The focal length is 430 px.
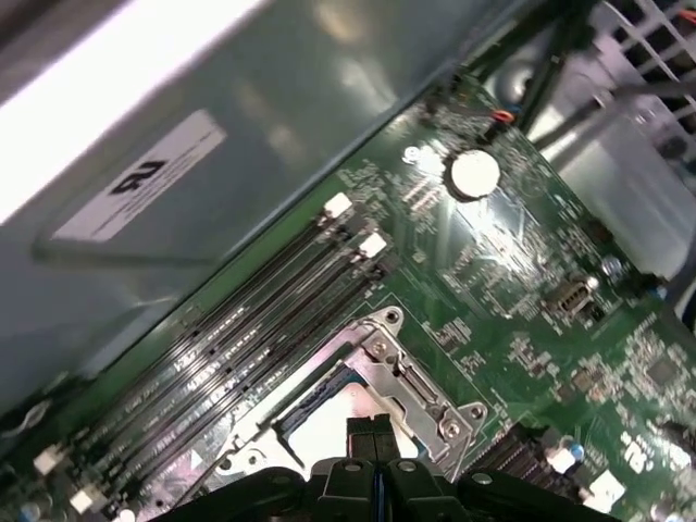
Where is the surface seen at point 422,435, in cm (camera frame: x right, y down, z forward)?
(3.2, 7.1, 17.9)

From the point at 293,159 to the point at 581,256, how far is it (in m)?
0.14

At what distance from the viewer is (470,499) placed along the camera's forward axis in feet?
0.34

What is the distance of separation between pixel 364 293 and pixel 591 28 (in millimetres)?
162

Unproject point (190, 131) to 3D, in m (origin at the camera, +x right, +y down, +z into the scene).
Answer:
(-0.025, -0.022, 0.069)

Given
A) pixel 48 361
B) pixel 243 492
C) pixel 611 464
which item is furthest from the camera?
pixel 611 464

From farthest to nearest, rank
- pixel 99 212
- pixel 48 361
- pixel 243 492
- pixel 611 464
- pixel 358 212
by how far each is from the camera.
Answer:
pixel 611 464 > pixel 358 212 > pixel 48 361 > pixel 243 492 > pixel 99 212

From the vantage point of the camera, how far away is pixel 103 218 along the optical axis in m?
0.07

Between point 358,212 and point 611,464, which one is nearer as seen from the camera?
point 358,212

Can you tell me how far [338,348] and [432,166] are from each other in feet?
0.29

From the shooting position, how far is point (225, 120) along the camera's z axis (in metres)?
0.07

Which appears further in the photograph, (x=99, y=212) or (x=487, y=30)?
(x=487, y=30)

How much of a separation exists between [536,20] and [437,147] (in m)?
0.09

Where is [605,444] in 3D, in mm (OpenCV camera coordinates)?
(115, 79, 190)

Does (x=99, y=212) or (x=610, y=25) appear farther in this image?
(x=610, y=25)

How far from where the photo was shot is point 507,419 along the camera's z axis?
18.7 centimetres

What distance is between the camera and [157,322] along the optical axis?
17.9 centimetres

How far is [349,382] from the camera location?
0.584 feet

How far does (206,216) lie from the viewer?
11.4cm

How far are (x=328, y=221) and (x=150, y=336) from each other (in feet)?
0.29

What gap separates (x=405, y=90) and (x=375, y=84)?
0.136 ft

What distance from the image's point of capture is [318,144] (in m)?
0.14

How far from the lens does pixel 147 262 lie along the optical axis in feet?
0.36
